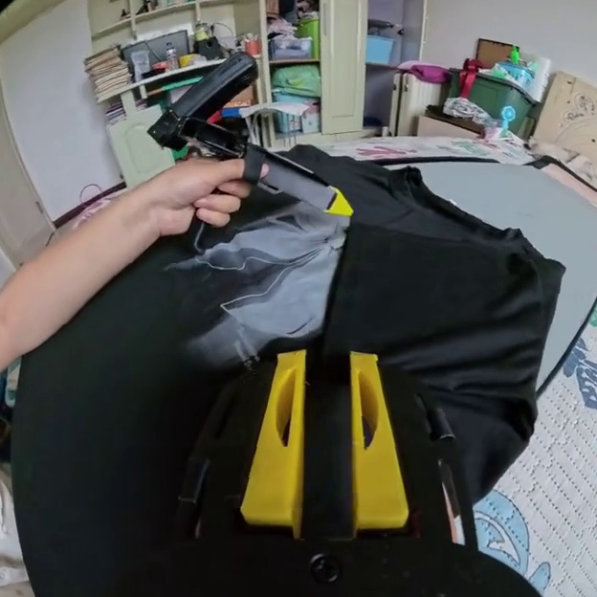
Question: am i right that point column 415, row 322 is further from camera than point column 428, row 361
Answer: yes

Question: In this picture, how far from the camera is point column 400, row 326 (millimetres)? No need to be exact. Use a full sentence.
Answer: Relative to the camera, point column 400, row 326 sits at a depth of 240 mm.

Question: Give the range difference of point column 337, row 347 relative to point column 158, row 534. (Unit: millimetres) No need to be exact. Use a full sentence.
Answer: The camera's distance to point column 337, row 347 is greater than its distance to point column 158, row 534 by 100 mm.

